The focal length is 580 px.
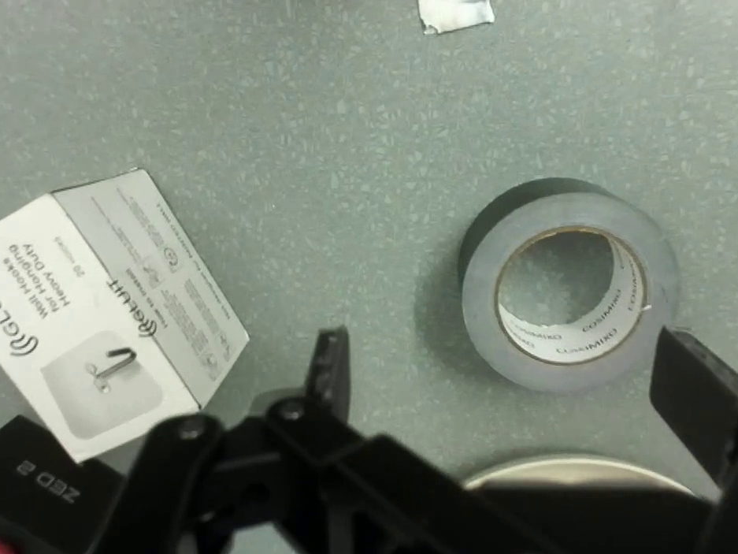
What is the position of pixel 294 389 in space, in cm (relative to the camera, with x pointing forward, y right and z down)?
(40.7, -5.2, 7.9)

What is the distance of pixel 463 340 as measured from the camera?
38.2 cm

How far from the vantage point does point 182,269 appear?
0.35 m

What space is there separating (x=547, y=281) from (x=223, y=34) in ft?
0.81

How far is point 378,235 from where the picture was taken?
0.37 meters

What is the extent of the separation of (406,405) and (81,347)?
20.7cm

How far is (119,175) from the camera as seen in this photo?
0.34 m

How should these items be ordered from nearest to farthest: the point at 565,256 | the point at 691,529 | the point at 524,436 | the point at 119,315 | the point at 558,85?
the point at 691,529
the point at 119,315
the point at 558,85
the point at 565,256
the point at 524,436

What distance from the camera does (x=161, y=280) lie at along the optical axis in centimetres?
32.9

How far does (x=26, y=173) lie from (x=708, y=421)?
40.0 cm

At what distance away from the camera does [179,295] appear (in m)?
0.34

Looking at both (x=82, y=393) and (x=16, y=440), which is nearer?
(x=82, y=393)

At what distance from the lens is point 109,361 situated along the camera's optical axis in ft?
1.01

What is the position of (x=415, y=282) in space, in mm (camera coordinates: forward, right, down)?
(373, 30, 4)

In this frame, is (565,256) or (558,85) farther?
(565,256)

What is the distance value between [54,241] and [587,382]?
0.29 metres

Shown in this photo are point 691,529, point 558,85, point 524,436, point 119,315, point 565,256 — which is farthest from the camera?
point 524,436

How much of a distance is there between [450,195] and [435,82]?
2.63 inches

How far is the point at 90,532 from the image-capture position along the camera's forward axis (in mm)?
392

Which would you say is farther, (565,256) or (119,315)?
(565,256)

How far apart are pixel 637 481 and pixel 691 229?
0.18 metres

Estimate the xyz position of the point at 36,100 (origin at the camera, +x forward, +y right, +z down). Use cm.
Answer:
(36.3, -20.4, -10.8)

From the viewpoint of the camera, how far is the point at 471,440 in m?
0.40
